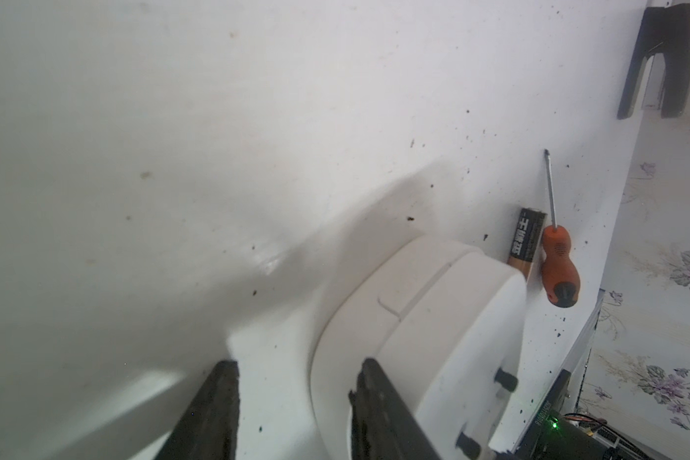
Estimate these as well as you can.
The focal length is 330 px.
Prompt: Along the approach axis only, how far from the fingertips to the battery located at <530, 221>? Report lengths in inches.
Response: 4.9 in in the pointing direction.

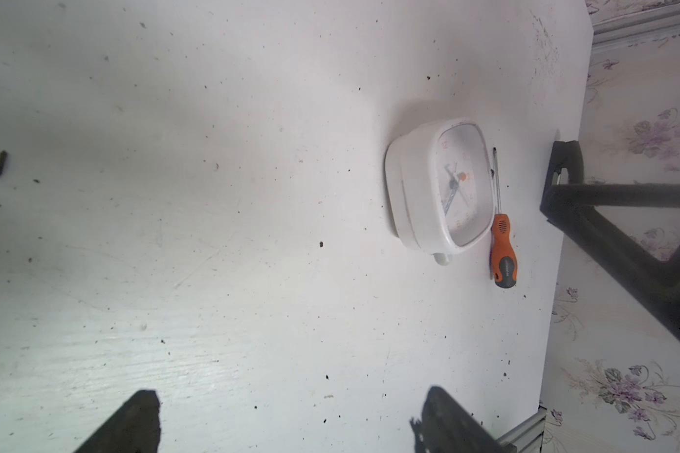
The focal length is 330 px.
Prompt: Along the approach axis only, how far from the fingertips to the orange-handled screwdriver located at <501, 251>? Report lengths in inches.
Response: 10.6 in in the pointing direction.

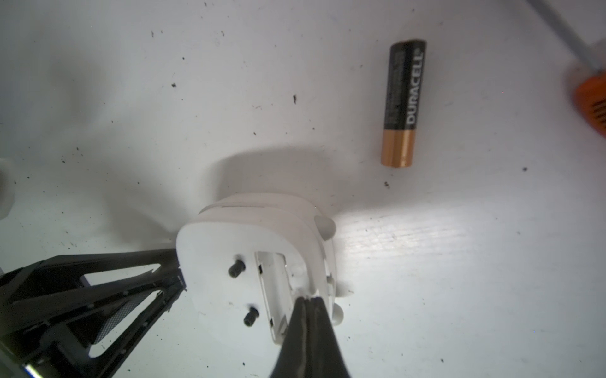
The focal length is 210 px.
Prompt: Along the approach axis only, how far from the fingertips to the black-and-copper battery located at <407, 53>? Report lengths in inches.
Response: 1.4 in in the pointing direction.

